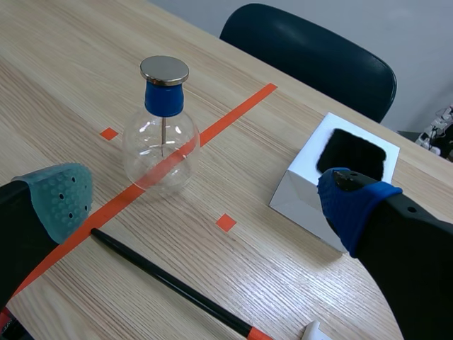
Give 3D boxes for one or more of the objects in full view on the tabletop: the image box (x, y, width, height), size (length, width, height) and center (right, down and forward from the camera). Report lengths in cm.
black stick: [91, 229, 162, 109], [19.2, 1.1, 2.8], [-6.3, 11.0, 28.1] cm
clear glass bottle: [122, 56, 78, 137], [7.5, 7.0, 15.4], [-7.5, -3.7, 31.4] cm
white box: [270, 113, 129, 139], [15.1, 11.2, 8.5], [14.7, 1.0, 37.5] cm

